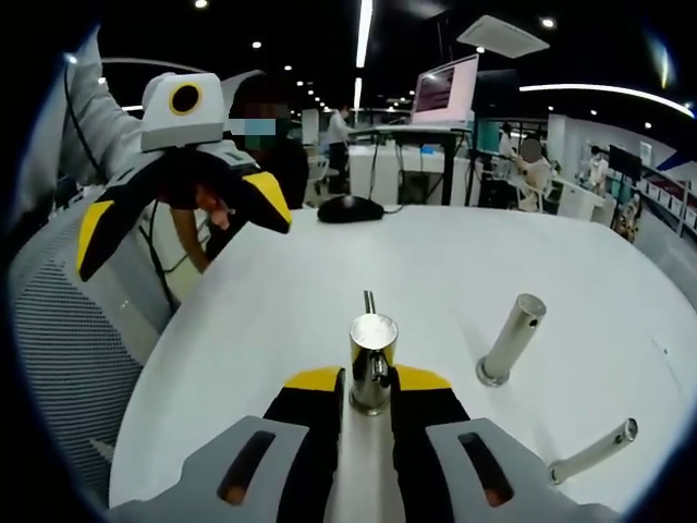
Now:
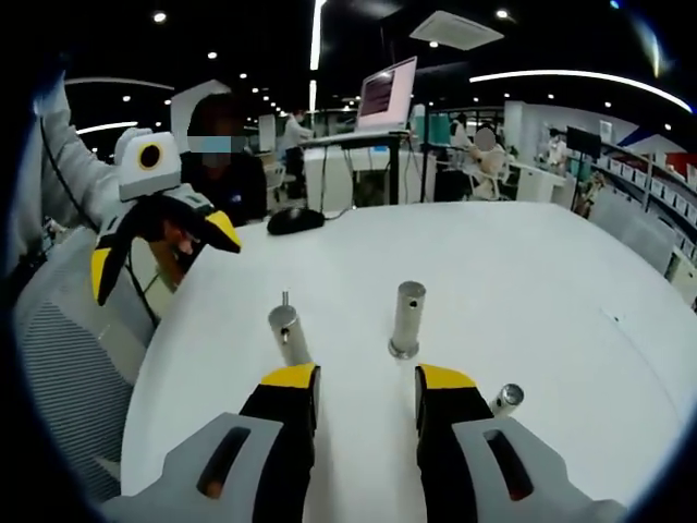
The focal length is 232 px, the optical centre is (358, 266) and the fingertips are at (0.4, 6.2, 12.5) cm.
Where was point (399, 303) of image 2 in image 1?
[512, 320]
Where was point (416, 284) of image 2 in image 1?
[535, 299]
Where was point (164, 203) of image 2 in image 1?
[198, 159]
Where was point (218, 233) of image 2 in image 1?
[260, 201]
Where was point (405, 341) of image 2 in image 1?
[502, 366]
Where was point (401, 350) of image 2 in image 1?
[491, 375]
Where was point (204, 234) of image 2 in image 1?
[241, 204]
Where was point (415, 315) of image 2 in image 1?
[527, 336]
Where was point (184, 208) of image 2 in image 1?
[220, 166]
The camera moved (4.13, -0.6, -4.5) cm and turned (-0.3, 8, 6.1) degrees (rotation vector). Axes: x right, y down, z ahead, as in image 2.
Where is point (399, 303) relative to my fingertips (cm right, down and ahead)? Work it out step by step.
Match in image 1: (512, 320)
Lens distortion: too large to triangulate
Depth ≈ 15.8 cm
Right of the camera = (x - centre x) * depth / focal length = (399 - 358) * 15.8 / 232 = 2.8 cm
Down from the camera = (y - centre y) * depth / focal length = (303 - 266) * 15.8 / 232 = 2.5 cm
From the fingertips = (right, down, depth) - fingertips = (2.8, 2.5, 15.8) - (0.4, 6.2, 12.5) = (2.4, -3.7, 3.3) cm
Would closing now pinch that exact spot? no
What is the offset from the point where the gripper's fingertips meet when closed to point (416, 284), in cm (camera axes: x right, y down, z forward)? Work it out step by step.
Match in image 1: (535, 299)
Lens distortion: too large to triangulate
Depth ≈ 15.8 cm
Right of the camera ≈ 4.1 cm
Down from the camera ≈ 1.3 cm
From the fingertips = (right, down, depth) - fingertips = (4.1, 1.3, 15.8) - (0.4, 6.2, 12.5) = (3.7, -4.9, 3.3) cm
Would closing now pinch that exact spot? no
